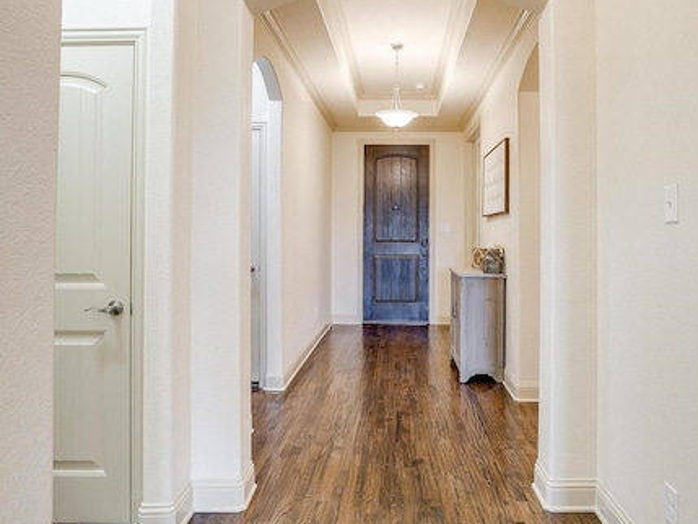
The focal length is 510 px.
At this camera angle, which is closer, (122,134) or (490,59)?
(122,134)

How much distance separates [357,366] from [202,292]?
256cm

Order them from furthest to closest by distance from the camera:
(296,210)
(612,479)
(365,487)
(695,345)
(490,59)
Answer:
(296,210), (490,59), (365,487), (612,479), (695,345)

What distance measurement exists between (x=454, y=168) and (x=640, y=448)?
4.96 metres

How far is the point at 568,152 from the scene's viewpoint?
80.1 inches

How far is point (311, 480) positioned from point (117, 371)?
1.00 meters

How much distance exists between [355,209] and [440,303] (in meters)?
1.61

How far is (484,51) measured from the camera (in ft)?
11.9

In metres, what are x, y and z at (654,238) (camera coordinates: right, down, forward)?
(1.00, -0.08, 1.57)

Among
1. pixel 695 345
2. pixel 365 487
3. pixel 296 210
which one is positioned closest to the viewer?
pixel 695 345

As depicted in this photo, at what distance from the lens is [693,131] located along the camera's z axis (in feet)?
4.39

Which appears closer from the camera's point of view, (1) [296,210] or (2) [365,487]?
(2) [365,487]

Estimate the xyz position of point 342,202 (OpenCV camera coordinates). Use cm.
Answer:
(-6, -76, 650)

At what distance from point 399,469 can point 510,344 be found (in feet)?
5.37

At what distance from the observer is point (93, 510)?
2.20 meters

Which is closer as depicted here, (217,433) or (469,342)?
(217,433)

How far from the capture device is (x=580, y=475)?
2.10m

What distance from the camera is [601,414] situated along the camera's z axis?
2.04m

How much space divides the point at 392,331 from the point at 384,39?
3384 millimetres

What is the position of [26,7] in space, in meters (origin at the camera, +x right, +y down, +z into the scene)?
(-0.61, -0.49, 1.03)

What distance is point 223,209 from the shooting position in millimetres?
2186

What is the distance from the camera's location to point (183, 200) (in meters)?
2.10

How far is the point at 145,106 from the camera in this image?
203cm
